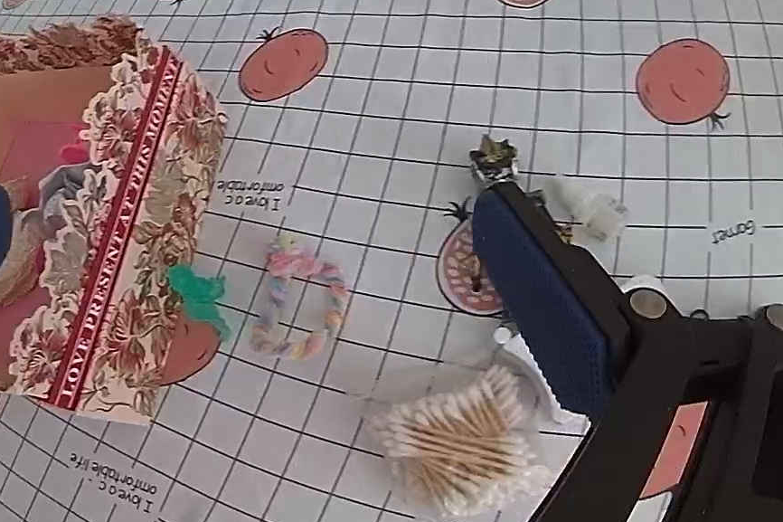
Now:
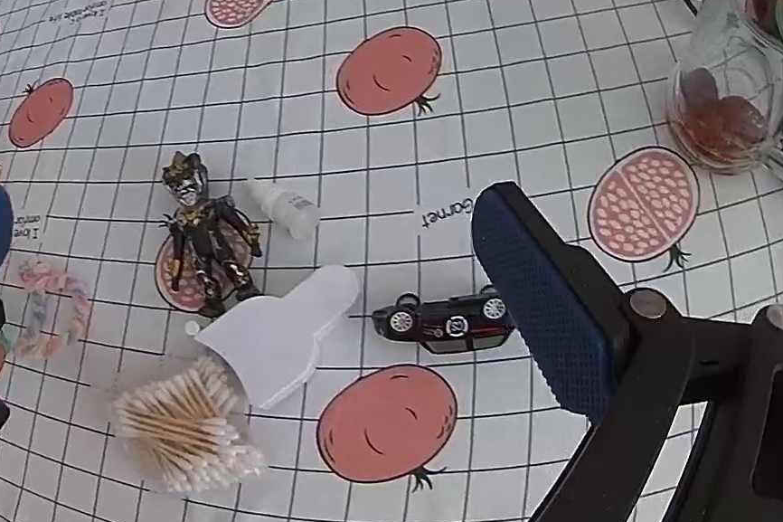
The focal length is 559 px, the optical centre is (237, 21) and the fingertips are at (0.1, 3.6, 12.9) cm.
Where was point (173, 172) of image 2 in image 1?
[490, 157]
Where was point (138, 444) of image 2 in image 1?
[413, 464]
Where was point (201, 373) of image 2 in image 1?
[493, 384]
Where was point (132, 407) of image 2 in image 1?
[412, 422]
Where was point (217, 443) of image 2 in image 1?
[513, 463]
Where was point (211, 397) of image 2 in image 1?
[502, 412]
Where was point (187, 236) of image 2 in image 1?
[522, 230]
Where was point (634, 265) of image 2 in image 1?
out of view
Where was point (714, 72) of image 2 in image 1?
out of view
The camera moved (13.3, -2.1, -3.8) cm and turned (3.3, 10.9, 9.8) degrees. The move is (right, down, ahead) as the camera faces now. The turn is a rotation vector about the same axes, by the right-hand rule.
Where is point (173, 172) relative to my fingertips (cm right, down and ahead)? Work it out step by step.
Same point in image 1: (490, 157)
Lens distortion: too large to triangulate
Estimated depth ~ 32.5 cm
Right of the camera ~ -3.9 cm
Down from the camera ~ 9.0 cm
Offset = (right, down, depth) - fingertips = (-3.9, 9.0, 32.5) - (0.1, 3.6, 12.9) = (-4.0, 5.4, 19.6) cm
Would the fingertips close on that exact spot? no
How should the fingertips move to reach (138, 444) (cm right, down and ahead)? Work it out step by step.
Same point in image 1: (413, 464)
Lens distortion: too large to triangulate
Estimated depth ~ 23.3 cm
Right of the camera ~ -5.3 cm
Down from the camera ~ 22.7 cm
Offset = (right, down, depth) - fingertips = (-5.3, 22.7, 23.3) - (0.1, 3.6, 12.9) = (-5.4, 19.1, 10.4) cm
Would the fingertips close on that exact spot? no
